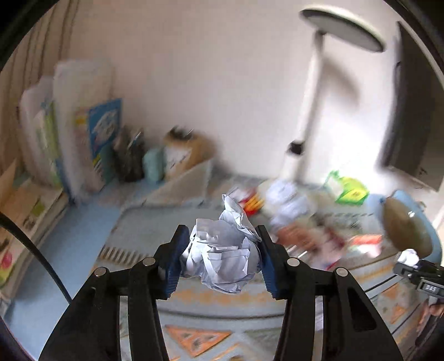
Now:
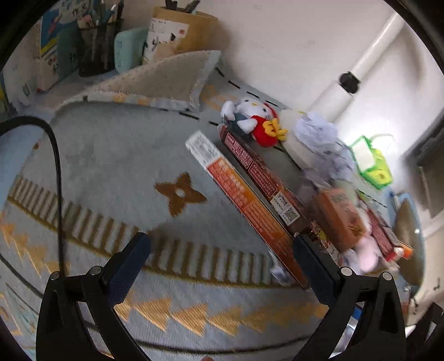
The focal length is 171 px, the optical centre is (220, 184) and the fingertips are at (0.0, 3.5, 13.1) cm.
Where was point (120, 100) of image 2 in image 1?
[164, 205]
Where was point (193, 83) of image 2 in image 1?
[202, 186]
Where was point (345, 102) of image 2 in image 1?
[299, 162]
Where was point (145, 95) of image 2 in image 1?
[177, 200]
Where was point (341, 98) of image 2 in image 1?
[292, 161]
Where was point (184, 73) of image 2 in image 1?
[195, 181]
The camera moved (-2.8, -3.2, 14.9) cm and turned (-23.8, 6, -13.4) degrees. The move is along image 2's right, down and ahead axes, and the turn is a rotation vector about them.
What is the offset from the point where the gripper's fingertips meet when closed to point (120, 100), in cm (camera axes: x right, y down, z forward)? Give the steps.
Match in image 1: (164, 205)
Lens distortion: too large to triangulate
Depth ≈ 13.8 cm
Right of the camera ≈ -10.2 cm
Down from the camera ≈ -8.7 cm
Offset = (right, down, depth) - fingertips = (-10.2, -8.7, 13.8) - (0.0, 3.5, 13.1) = (-10.2, -12.2, 0.7) cm
Would closing now pinch that exact spot? no
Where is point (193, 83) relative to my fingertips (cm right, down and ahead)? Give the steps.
Match in image 1: (202, 186)
Lens distortion: too large to triangulate
Depth ≈ 18.2 cm
Right of the camera ≈ -3.3 cm
Down from the camera ≈ -12.4 cm
Offset = (right, down, depth) - fingertips = (-3.3, -12.4, 18.2) - (0.0, 3.5, 13.1) = (-3.3, -15.9, 5.1) cm
Would closing now pinch that exact spot? no
